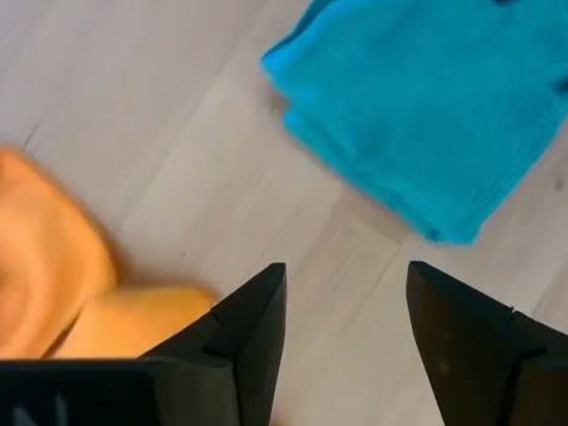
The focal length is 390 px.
Imagine arms parked at each side of the frame. Which arm, right or left, would need to stretch less to reach the teal towel near (416,80)?
Right
Moving the orange towel near (18,264) which way, right or left, would make it less off-centre in the picture?
Right
